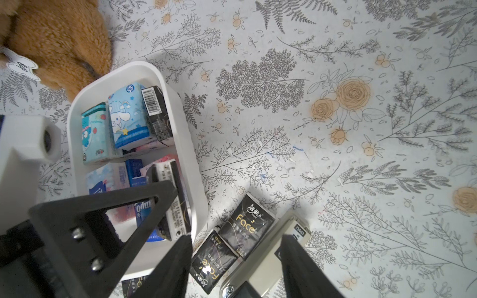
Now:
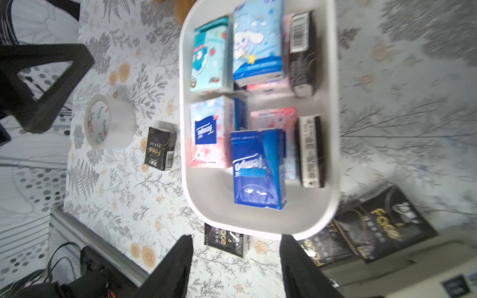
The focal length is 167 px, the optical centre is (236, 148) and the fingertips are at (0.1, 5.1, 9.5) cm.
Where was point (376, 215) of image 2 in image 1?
[239, 220]
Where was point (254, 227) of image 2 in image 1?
[146, 267]
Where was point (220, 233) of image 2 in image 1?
[136, 283]
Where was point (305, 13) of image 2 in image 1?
[151, 87]
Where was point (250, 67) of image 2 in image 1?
[125, 137]
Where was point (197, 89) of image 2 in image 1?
[88, 161]
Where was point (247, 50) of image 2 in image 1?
[121, 126]
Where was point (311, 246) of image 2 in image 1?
[207, 263]
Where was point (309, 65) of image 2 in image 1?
[167, 123]
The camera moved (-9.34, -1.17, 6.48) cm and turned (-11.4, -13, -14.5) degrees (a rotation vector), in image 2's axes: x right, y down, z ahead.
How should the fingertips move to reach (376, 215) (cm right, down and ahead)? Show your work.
In image 1: (239, 220)
Lens distortion: small
Without the rotation = (239, 220) rotated by (11.4, 13, 14.5) degrees = (262, 188)
Shift in x = 262 - 376 = -114 px
Pixels from centre = 262 - 236 = 26 px
Depth = (focal length * move right - pixels from centre * move ahead) / shift = (167 * (-9.34) - 26 * 6.48) / (-114) = (-1559.78 - 168.48) / (-114) = -1728.26 / (-114) = 15.2 cm
Right of the camera ~ 12.8 cm
Down from the camera ~ 5.7 cm
Offset = (right, down, depth) - fingertips = (12.8, 5.7, 15.2) - (0.1, 5.1, 9.5) = (12.7, 0.6, 5.7) cm
Would the fingertips close on that exact spot? no
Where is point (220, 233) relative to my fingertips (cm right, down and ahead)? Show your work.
In image 1: (136, 283)
Lens distortion: small
Without the rotation = (136, 283) rotated by (11.4, 13, 14.5) degrees = (169, 207)
Shift in x = 169 - 220 = -51 px
Pixels from centre = 169 - 236 = -67 px
Depth = (focal length * move right - pixels from centre * move ahead) / shift = (167 * (-9.34) - (-67) * 6.48) / (-51) = (-1559.78 - (-434.16)) / (-51) = -1125.62 / (-51) = 22.1 cm
Right of the camera ~ -2.1 cm
Down from the camera ~ 10.5 cm
Offset = (right, down, depth) - fingertips = (-2.1, 10.5, 22.1) - (0.1, 5.1, 9.5) = (-2.2, 5.4, 12.6) cm
Would the fingertips close on that exact spot? no
